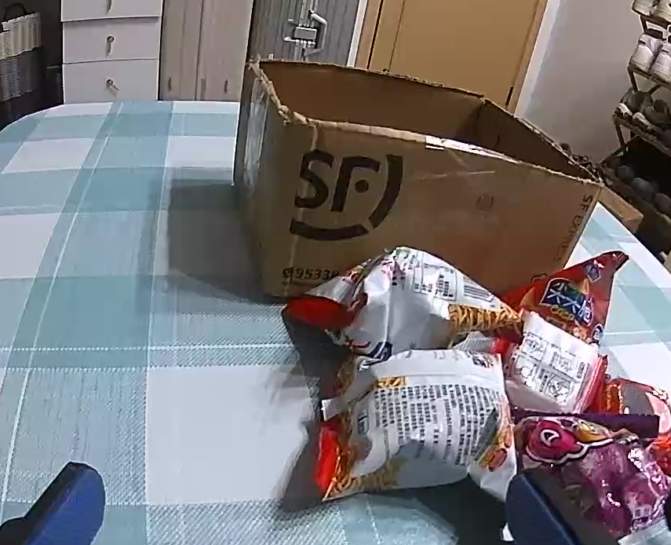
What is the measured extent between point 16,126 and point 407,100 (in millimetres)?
448

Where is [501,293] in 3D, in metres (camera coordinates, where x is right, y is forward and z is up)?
(0.114, 0.318, -0.012)

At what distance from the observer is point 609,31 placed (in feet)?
6.998

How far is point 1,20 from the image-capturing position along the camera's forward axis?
1432 mm

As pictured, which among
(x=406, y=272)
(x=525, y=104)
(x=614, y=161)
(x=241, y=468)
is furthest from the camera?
(x=525, y=104)

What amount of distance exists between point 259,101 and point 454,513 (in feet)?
0.852

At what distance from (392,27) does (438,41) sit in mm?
289

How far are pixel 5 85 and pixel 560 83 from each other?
2.853 metres

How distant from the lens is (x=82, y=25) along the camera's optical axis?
1.418 metres

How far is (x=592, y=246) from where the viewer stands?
0.472 metres

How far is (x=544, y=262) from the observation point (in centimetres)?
30.8

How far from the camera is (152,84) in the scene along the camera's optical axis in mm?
1645

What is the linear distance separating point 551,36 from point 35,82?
110.49 inches

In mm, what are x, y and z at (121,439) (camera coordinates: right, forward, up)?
(-98, 197, -75)

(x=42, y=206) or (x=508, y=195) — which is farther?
(x=42, y=206)

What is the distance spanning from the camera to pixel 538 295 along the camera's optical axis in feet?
0.949

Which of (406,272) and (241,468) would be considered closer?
(241,468)

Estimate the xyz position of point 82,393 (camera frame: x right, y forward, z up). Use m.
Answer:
(-0.126, 0.212, -0.057)

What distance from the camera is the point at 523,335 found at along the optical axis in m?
0.260

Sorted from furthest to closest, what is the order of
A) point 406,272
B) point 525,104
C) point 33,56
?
1. point 525,104
2. point 33,56
3. point 406,272

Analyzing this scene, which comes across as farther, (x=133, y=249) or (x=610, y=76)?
(x=610, y=76)

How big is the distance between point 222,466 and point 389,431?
0.077 meters

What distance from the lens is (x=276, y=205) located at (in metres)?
0.251
